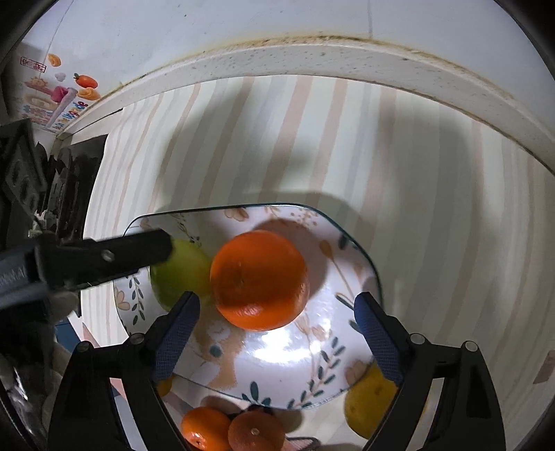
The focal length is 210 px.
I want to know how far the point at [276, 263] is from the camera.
0.114 meters from the camera.
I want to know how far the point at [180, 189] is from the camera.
0.208 meters from the camera.
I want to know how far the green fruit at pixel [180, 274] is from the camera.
0.140 meters from the camera.
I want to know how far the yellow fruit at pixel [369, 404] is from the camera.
0.090 meters from the camera.
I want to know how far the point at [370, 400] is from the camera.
0.092 meters from the camera.
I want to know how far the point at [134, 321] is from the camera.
0.200 meters from the camera.
